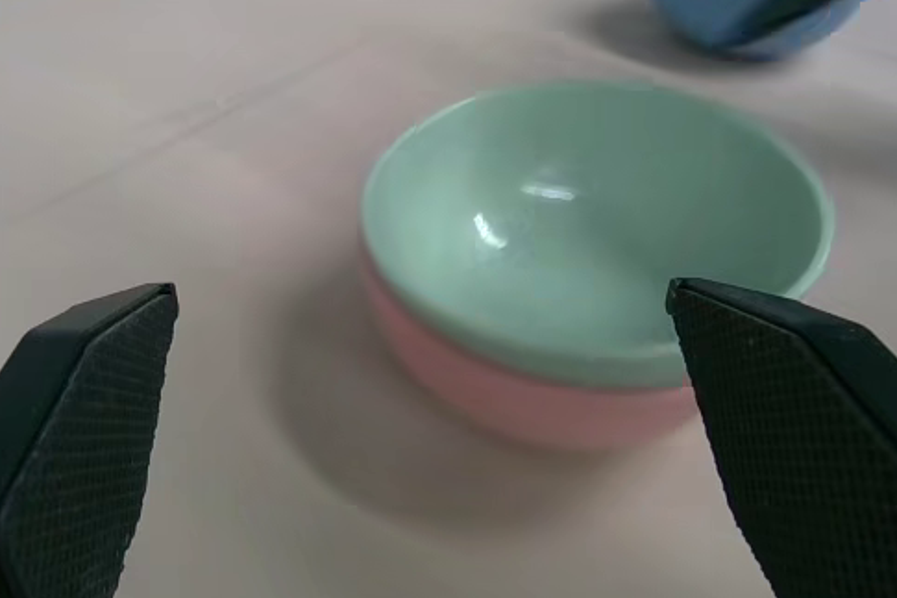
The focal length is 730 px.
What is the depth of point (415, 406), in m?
0.235
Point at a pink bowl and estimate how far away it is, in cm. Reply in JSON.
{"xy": [539, 413], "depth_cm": 19.4}
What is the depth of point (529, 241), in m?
0.281
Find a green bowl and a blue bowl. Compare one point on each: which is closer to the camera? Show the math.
Green bowl: at (531, 219), depth ≈ 28.2 cm
Blue bowl: at (709, 12), depth ≈ 41.2 cm
Depths: 28.2 < 41.2
Closer: green bowl
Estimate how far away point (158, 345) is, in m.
0.095
